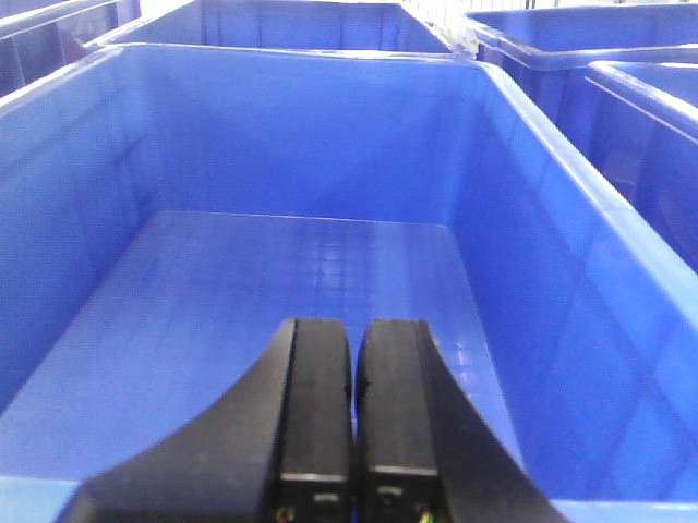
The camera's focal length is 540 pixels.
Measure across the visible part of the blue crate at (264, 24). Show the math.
Actual size ≈ 36.8 cm
Edge pixels: (132, 23), (427, 27)
Size in pixels = √((427 - 132)² + (27 - 23)²) = 295 px
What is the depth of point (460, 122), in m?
0.469
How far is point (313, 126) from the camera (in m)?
0.486
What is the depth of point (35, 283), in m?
0.342
